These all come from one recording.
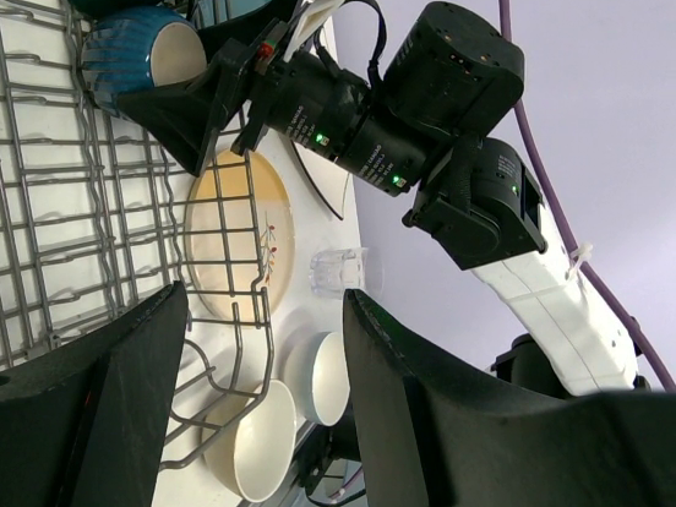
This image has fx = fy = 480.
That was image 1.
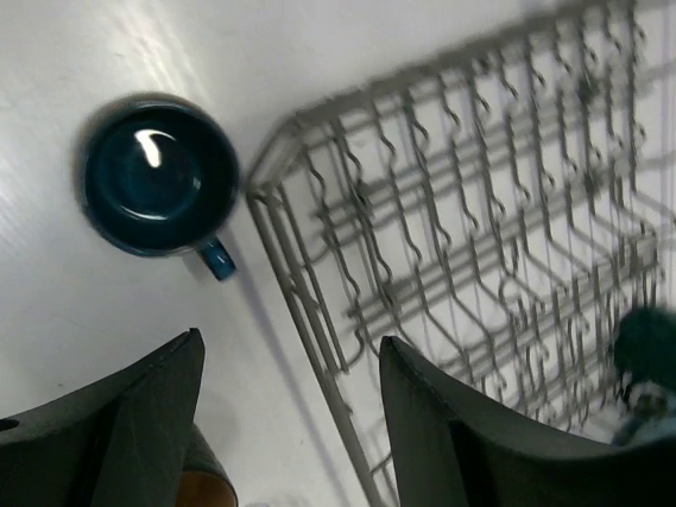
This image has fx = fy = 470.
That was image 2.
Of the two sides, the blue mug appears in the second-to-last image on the left.
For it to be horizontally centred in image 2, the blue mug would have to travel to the right.
